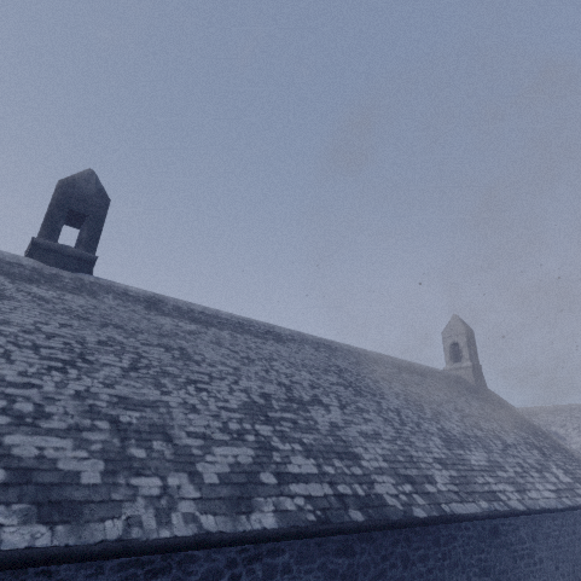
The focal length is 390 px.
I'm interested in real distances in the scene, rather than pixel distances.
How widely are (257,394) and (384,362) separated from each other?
404 inches

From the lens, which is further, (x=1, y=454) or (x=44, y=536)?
(x=1, y=454)

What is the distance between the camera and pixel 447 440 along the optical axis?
13662 mm

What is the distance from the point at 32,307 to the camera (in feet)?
31.6

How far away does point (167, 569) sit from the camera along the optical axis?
5650 mm

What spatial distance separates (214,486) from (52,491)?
250 centimetres

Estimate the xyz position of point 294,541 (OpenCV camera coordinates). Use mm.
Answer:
(74, 4442, 6990)

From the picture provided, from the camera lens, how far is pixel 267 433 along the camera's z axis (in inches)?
359

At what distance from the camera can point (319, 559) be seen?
717cm

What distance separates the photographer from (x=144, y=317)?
12.1 meters

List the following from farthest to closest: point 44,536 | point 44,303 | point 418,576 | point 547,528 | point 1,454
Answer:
point 547,528 → point 44,303 → point 418,576 → point 1,454 → point 44,536

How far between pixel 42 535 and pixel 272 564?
3587 mm

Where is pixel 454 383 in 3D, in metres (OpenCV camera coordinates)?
(9.16, 5.21, 21.58)

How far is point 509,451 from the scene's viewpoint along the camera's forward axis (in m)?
15.6

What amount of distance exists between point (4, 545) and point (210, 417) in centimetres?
439

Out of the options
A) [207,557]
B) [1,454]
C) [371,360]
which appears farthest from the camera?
[371,360]

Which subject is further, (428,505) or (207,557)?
(428,505)

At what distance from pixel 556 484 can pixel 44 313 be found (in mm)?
18149

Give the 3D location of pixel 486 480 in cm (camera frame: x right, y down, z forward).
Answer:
(613, 594, 1223)

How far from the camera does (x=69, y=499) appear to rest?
18.0ft

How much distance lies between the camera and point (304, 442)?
942 centimetres

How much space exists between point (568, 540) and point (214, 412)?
12.9 metres

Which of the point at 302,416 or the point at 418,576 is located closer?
the point at 418,576
